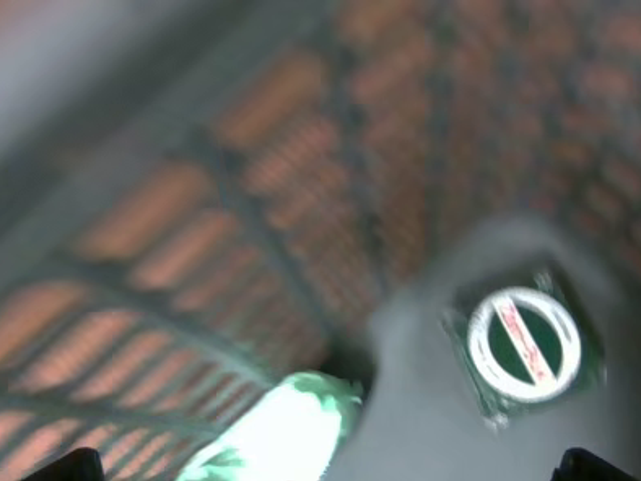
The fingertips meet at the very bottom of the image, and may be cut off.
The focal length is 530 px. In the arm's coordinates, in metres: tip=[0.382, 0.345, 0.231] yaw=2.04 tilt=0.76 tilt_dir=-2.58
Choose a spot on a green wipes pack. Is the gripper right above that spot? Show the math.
Green wipes pack: pixel (246, 478)
Spot straight below the gripper: (354, 464)
Gap right in the image ≈ -0.048 m
Gap up in the image ≈ -0.006 m
Image right, in the arm's axes = (cos(yaw), sin(yaw)) = (cos(2.04), sin(2.04)) = (-0.452, 0.892)
Image up, in the arm's axes = (-sin(yaw), cos(yaw)) = (-0.892, -0.452)
Move = gap right * image right + gap up * image up = -0.048 * (-0.452, 0.892) + (-0.006) * (-0.892, -0.452) = (0.027, -0.040) m
Goal = tip + move = (0.382, 0.345) + (0.027, -0.040) = (0.409, 0.305) m
Length of the move = sqrt(0.027^2 + (-0.040)^2) = 0.048 m
Lined up (within 0.02 m)? 0.048 >= 0.02, so no
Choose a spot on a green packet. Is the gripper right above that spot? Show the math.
Green packet: pixel (518, 324)
Spot straight below the gripper: (354, 464)
Gap right in the image ≈ 0.087 m
Gap up in the image ≈ 0.070 m
Image right, in the arm's axes = (cos(yaw), sin(yaw)) = (cos(2.04), sin(2.04)) = (-0.452, 0.892)
Image up, in the arm's axes = (-sin(yaw), cos(yaw)) = (-0.892, -0.452)
Move = gap right * image right + gap up * image up = 0.087 * (-0.452, 0.892) + 0.070 * (-0.892, -0.452) = (-0.102, 0.046) m
Goal = tip + move = (0.382, 0.345) + (-0.102, 0.046) = (0.280, 0.391) m
Length of the move = sqrt((-0.102)^2 + 0.046^2) = 0.112 m
Lined up (within 0.02 m)? 0.112 >= 0.02, so no
